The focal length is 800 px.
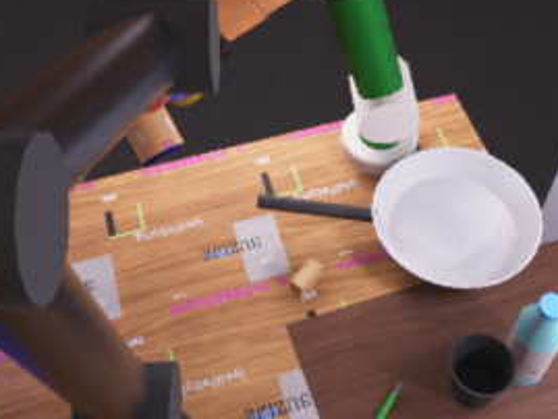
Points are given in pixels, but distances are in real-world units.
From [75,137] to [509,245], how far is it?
838mm

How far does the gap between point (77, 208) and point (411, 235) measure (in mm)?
508

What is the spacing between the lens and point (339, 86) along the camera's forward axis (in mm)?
2591

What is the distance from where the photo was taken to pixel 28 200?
0.391m

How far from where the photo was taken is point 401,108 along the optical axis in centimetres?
113.2

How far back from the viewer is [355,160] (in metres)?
1.242

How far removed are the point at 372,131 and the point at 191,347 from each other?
400 millimetres

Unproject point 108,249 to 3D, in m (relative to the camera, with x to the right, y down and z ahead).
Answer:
(-0.252, 0.059, 1.191)

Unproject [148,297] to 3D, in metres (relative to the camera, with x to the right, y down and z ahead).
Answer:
(-0.185, 0.124, 1.147)

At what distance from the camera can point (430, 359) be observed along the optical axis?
42.75 inches

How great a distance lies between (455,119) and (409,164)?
151 millimetres

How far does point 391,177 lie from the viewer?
3.953 ft

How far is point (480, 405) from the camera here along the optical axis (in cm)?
102.5

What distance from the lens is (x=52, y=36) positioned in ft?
9.029
